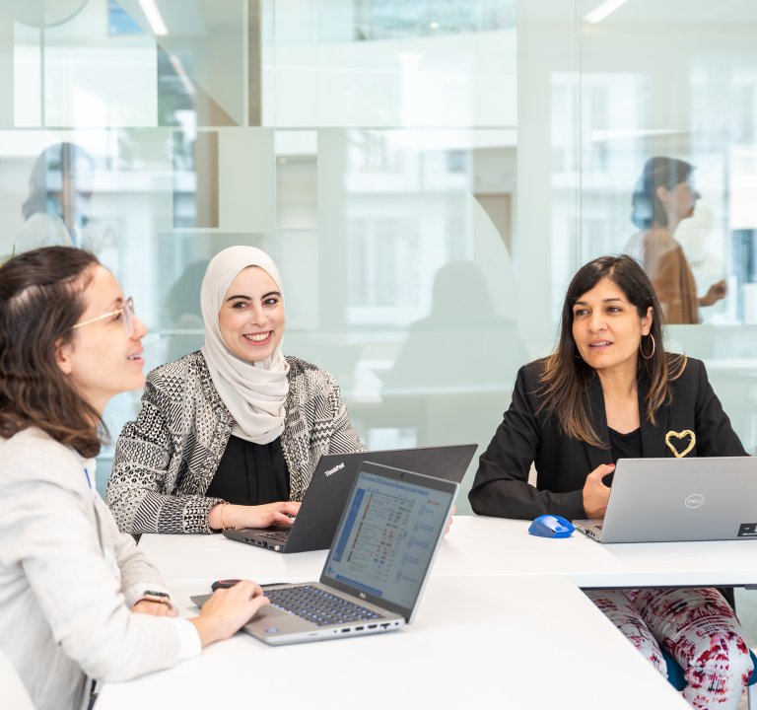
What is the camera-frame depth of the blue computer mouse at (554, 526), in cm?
243.9
